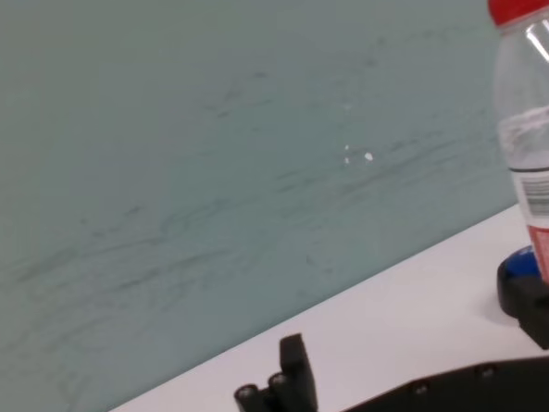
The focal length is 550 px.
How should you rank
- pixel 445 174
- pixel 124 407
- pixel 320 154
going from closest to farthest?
1. pixel 124 407
2. pixel 320 154
3. pixel 445 174

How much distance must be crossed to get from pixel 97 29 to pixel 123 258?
0.667ft

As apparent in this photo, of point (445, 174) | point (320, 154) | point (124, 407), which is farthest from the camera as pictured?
point (445, 174)

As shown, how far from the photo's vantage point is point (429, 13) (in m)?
0.615

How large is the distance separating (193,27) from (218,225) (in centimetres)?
18.6

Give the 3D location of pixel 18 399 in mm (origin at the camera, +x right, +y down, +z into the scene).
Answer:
(-222, 168, 487)

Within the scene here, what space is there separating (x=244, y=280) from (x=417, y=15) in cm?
33.9

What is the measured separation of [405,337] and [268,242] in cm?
17.4

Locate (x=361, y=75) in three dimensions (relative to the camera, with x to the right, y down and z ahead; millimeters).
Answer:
(92, -137, 590)

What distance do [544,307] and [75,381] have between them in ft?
1.432

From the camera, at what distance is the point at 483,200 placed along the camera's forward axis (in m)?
0.657

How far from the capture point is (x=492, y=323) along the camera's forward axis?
0.423 metres

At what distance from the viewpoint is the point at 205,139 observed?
0.534 m

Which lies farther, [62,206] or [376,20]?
[376,20]

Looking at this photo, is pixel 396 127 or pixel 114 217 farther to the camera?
pixel 396 127

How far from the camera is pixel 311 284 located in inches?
22.89

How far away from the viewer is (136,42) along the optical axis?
0.507m

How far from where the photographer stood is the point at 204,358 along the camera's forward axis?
0.543 meters

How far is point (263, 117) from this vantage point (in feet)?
1.818

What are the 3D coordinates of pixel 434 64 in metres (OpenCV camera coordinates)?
(0.177, -0.157, 0.622)

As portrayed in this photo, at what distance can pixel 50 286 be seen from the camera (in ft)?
1.614

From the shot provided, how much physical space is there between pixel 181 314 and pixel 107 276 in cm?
7.8

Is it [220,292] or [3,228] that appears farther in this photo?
[220,292]
